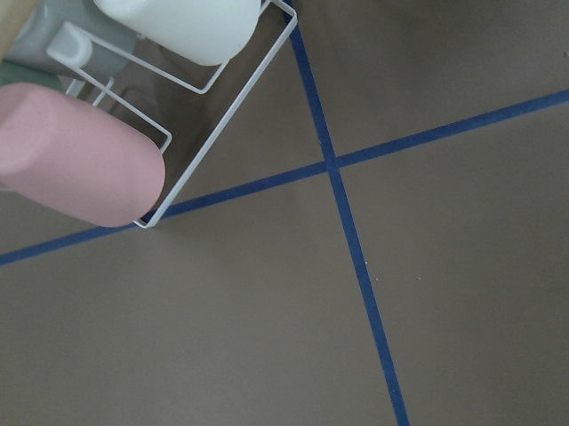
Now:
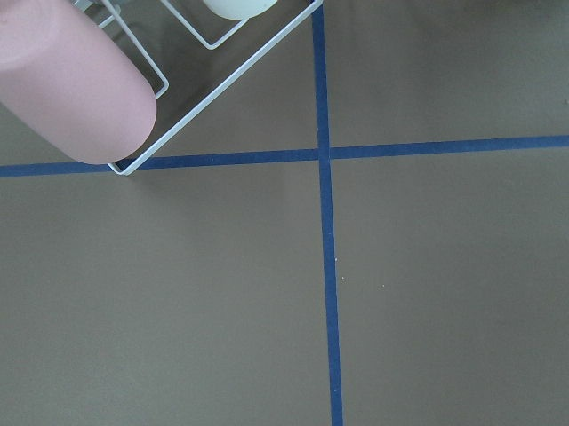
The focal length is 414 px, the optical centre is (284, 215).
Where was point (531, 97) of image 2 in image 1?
[527, 58]
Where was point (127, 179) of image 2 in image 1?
[153, 230]
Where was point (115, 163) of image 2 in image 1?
[139, 219]
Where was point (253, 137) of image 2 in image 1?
[260, 164]
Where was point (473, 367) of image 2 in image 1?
[531, 343]
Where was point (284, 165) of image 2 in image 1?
[296, 184]
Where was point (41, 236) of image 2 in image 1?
[90, 299]
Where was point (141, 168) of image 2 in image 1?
[164, 217]
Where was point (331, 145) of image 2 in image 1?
[336, 155]
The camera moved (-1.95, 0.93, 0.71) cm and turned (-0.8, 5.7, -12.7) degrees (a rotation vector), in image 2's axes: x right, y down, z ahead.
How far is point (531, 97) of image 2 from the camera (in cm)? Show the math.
Match in image 1: (527, 58)
Lens distortion: small
Corrected for the turn = (527, 58) rotated by (0.8, -5.7, 12.7) degrees = (503, 110)
Parallax in x = 503 - 531 = -28 px
Pixels from centre = 503 - 284 = 219 px
Depth = (focal length * move right - pixels from centre * move ahead) / parallax = (414 * (-1.95) - 219 * 0.71) / (-28) = (-807.3 - 155.49) / (-28) = -962.79 / (-28) = 34.4 cm
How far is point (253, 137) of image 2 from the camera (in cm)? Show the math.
Match in image 1: (260, 164)
Lens distortion: small
Corrected for the turn = (260, 164) rotated by (0.8, -5.7, 12.7) degrees = (231, 149)
Parallax in x = 231 - 253 = -22 px
Pixels from centre = 231 - 284 = -53 px
Depth = (focal length * move right - pixels from centre * move ahead) / parallax = (414 * (-1.95) - (-53) * 0.71) / (-22) = (-807.3 - (-37.63)) / (-22) = -769.67 / (-22) = 35.0 cm
